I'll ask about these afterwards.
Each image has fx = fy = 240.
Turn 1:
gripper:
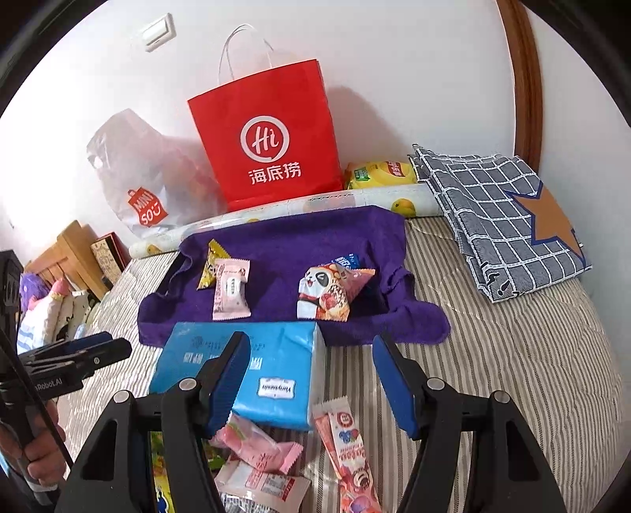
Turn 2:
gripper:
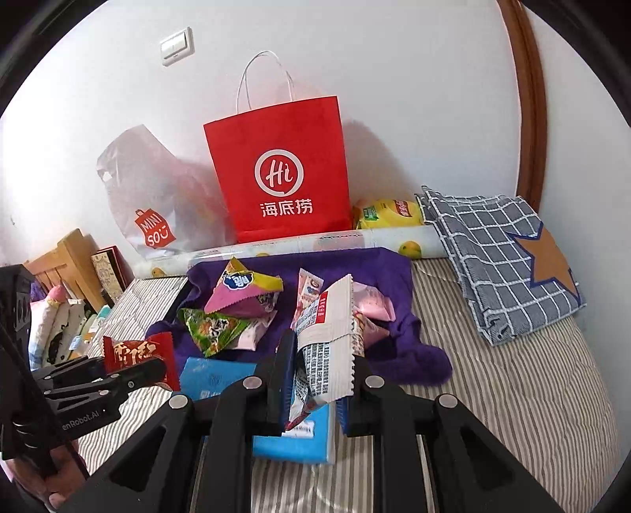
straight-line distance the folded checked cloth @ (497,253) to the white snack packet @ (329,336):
0.374 m
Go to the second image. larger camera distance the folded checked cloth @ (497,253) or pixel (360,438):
the folded checked cloth @ (497,253)
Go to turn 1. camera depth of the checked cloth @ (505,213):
0.283 m
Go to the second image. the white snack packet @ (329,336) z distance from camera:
0.095 m
